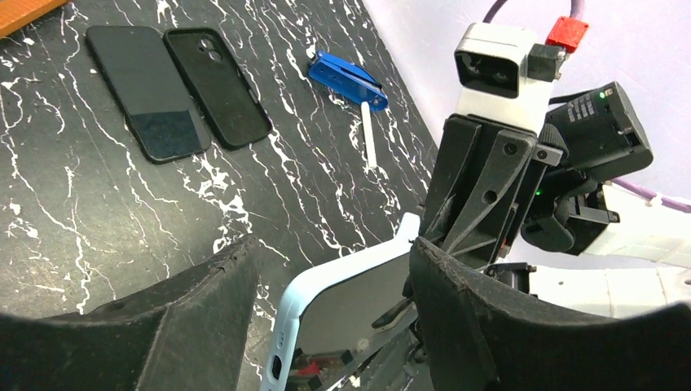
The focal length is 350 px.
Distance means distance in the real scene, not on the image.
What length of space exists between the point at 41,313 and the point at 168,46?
0.937ft

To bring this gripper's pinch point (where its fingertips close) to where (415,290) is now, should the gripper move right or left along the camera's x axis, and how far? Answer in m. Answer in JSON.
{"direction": "right", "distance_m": 0.031}

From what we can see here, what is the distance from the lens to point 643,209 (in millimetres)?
315

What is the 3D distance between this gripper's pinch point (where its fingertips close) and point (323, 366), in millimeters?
63

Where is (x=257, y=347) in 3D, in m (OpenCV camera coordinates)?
(-0.083, 0.149, 0.353)

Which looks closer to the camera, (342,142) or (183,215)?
(183,215)

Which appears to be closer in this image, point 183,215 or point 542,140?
point 542,140

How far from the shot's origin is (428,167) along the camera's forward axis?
27.25 inches

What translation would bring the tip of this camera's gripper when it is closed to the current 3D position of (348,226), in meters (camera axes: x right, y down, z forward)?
(0.015, 0.021, 0.345)

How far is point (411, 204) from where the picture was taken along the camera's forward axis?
61.6 cm

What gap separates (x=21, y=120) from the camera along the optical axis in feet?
0.93

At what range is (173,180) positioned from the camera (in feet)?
1.15

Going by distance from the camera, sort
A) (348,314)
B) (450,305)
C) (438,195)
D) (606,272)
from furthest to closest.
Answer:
(606,272)
(438,195)
(348,314)
(450,305)

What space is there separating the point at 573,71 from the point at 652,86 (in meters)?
0.11

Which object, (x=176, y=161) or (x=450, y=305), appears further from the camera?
(x=176, y=161)

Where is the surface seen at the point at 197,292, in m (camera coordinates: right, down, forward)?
(-0.034, 0.022, 0.085)

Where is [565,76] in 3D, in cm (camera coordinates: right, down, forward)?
(39.3, -21.4, 60.6)

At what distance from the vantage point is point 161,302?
7.5cm

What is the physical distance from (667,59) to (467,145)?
1.735 feet

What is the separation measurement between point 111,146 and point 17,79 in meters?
0.08

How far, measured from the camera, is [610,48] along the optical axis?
1.831 ft

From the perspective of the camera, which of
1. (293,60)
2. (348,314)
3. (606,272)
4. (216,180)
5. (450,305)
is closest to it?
(450,305)

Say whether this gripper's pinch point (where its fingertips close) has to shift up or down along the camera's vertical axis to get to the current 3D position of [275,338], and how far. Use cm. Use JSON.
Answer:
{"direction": "down", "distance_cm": 3.4}

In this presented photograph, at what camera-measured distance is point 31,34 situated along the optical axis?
30.8 cm

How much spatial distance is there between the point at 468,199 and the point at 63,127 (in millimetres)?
337

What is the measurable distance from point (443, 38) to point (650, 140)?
39.9 cm

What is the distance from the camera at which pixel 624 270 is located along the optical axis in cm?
42.2
